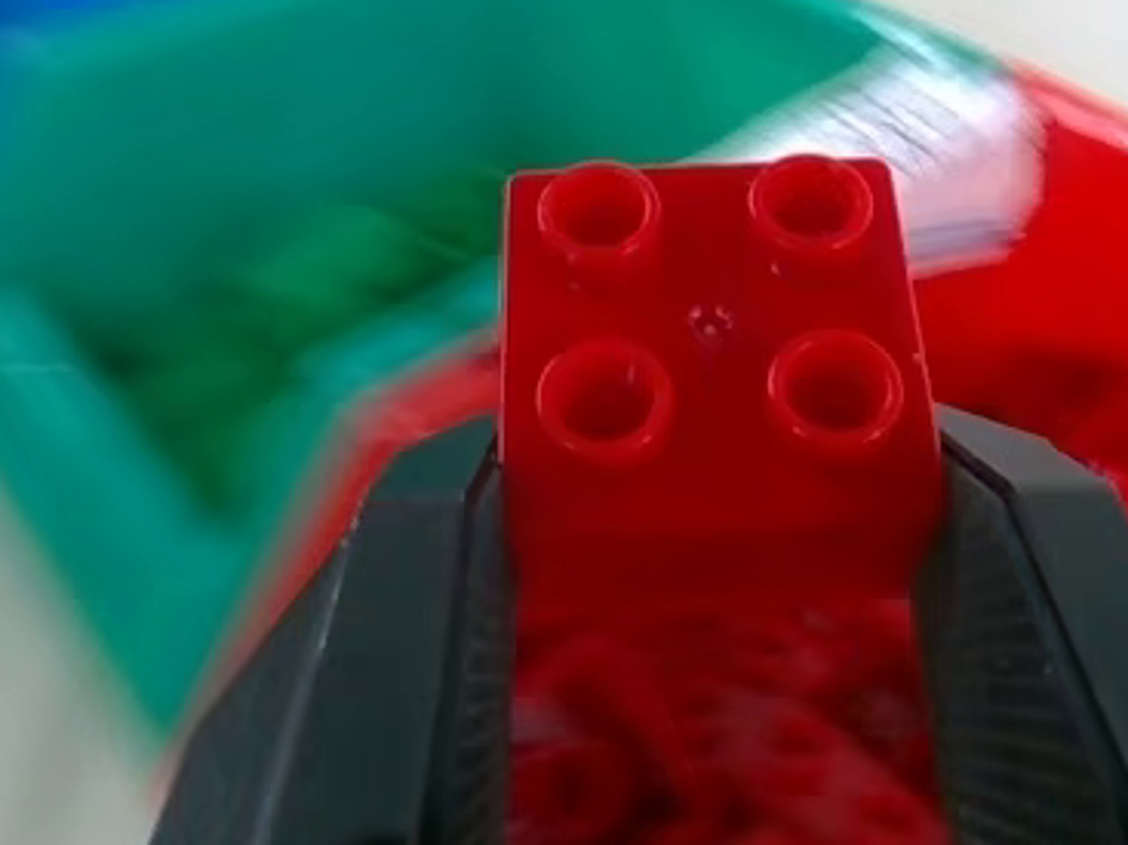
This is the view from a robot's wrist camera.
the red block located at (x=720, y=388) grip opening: 3.1 cm
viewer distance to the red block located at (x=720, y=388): 8.8 cm
